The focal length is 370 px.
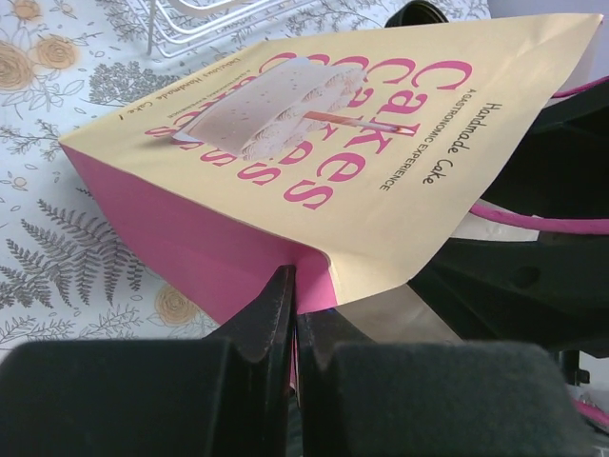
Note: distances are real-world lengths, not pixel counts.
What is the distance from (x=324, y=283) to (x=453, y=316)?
8.3cm

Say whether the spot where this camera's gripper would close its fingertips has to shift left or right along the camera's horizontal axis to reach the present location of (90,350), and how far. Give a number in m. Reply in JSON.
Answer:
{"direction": "left", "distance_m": 0.017}

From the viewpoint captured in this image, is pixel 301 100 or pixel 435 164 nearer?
pixel 435 164

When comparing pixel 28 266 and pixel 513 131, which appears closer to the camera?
pixel 513 131

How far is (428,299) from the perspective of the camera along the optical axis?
0.559 ft

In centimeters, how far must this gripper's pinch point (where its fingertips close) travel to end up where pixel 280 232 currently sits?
2.2

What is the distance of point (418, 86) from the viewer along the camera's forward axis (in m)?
0.203

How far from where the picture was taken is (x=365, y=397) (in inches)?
1.19

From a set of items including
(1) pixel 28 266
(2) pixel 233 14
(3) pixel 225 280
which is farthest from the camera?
(2) pixel 233 14

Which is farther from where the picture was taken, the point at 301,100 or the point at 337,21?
the point at 337,21

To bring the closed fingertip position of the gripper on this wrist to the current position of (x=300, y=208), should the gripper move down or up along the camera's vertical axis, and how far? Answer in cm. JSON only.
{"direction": "up", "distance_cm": 2.8}

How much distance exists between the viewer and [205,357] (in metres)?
0.032

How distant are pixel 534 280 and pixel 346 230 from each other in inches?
2.45

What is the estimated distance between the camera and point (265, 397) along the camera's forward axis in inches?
1.94

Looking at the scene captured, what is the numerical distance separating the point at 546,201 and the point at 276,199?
0.440 ft

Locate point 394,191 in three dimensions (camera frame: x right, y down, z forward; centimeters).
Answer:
(3.9, -1.6, 15.0)

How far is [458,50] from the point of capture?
0.215 m

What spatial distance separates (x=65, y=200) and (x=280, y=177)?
0.739 feet

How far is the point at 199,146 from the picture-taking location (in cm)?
21.9

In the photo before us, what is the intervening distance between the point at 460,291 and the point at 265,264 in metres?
0.080

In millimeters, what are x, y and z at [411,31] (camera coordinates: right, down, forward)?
(78, -136, 251)

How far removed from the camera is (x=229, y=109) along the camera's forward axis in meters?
0.250

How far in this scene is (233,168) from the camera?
0.618 feet

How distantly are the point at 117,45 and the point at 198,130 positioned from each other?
18.0 centimetres

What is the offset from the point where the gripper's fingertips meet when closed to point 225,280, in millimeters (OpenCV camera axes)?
(-33, 6, 32)

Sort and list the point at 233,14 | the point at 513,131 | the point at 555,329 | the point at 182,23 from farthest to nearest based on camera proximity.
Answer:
the point at 233,14, the point at 182,23, the point at 513,131, the point at 555,329

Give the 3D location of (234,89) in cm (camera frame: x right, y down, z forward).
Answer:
(-4.6, -10.6, 27.7)
